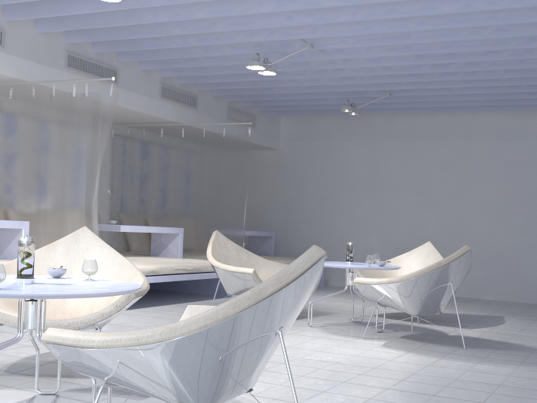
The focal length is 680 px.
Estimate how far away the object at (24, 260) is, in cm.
272.0
